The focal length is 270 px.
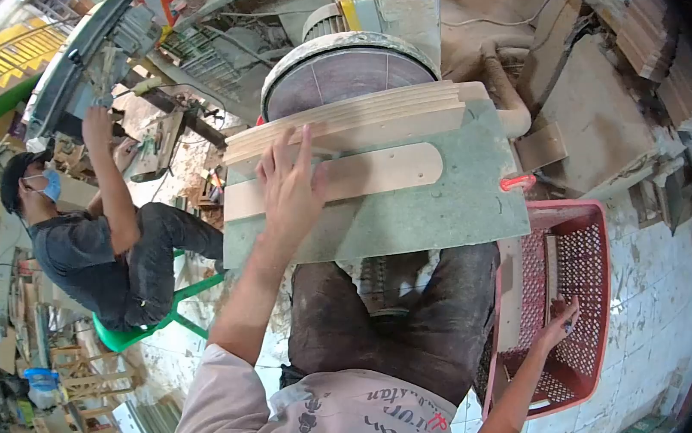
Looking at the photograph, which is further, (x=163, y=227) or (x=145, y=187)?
(x=145, y=187)

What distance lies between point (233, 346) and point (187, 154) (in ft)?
4.767

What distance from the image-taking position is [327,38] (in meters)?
0.285

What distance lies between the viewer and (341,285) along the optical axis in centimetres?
59.7

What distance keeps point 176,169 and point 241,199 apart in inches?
50.71

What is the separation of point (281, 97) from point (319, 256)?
0.824 ft

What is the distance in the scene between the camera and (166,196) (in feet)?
4.511

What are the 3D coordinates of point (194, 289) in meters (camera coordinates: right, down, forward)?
(-0.629, 0.303, 0.940)

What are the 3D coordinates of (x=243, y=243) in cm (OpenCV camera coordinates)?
(-17.5, 4.5, 42.7)

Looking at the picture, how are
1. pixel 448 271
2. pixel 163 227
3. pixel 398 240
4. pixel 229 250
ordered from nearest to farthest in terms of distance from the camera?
pixel 398 240 → pixel 229 250 → pixel 448 271 → pixel 163 227

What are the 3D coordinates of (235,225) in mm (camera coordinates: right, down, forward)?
(-193, 16, 435)

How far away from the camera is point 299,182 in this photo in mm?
321

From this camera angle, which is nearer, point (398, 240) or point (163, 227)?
point (398, 240)

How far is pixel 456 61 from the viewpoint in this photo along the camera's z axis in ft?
3.435

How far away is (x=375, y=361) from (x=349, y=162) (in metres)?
0.339

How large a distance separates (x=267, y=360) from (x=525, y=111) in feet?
4.306

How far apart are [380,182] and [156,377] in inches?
68.49

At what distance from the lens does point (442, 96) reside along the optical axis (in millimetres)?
335

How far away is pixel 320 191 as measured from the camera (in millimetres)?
351

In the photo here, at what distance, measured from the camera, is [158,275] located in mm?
654

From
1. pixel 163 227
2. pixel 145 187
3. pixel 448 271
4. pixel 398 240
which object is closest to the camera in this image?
pixel 398 240

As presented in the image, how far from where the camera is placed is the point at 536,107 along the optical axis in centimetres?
85.4
